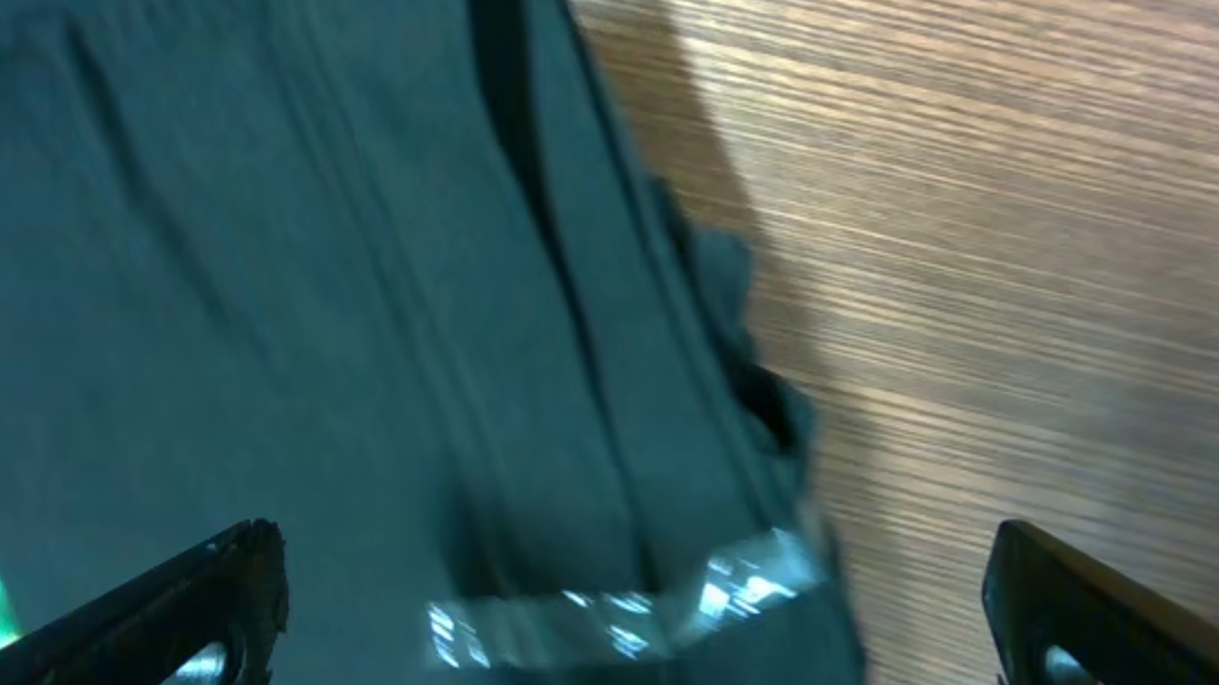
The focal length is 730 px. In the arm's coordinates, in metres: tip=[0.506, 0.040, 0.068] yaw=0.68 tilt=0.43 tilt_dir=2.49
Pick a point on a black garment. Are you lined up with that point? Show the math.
Black garment: pixel (334, 298)
Going straight down, the gripper lands at: (650, 504)
Error right in the image ≈ -0.054 m
Error up in the image ≈ 0.032 m
Image right, in the arm's axes = (cos(yaw), sin(yaw)) = (cos(0.68), sin(0.68)) = (0.778, 0.629)
Image up, in the arm's axes = (-sin(yaw), cos(yaw)) = (-0.629, 0.778)
Move = error right × image right + error up × image up = -0.054 × (0.778, 0.629) + 0.032 × (-0.629, 0.778) = (-0.062, -0.009) m
Target = tip + move = (0.506, 0.040) + (-0.062, -0.009) = (0.444, 0.031) m
Distance to move = √((-0.062)² + (-0.009)²) = 0.063 m
Lined up (within 0.02 m)? 0.063 ≥ 0.02, so no
